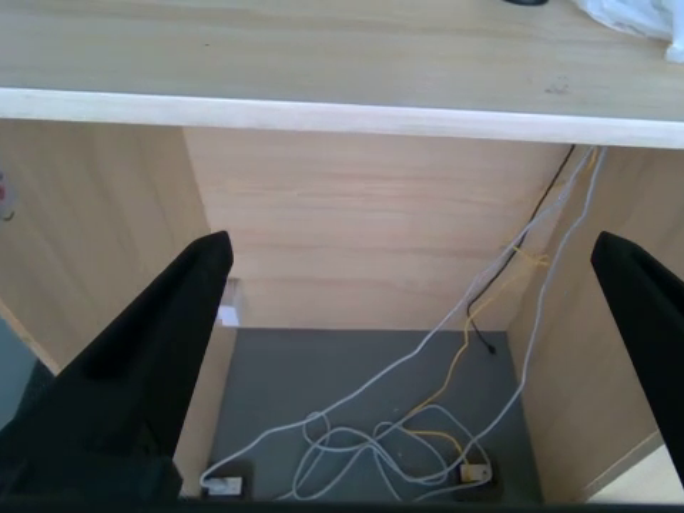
Input: Which is closer to the camera if you compare point (x=543, y=309) and point (x=352, y=349)?
Options: point (x=543, y=309) | point (x=352, y=349)
Output: point (x=543, y=309)
Input: Camera distance of point (x=567, y=163)?
Options: 83 cm | 179 cm
Output: 83 cm
Input: Camera distance of point (x=476, y=349)?
Options: 119 cm | 242 cm
Output: 119 cm
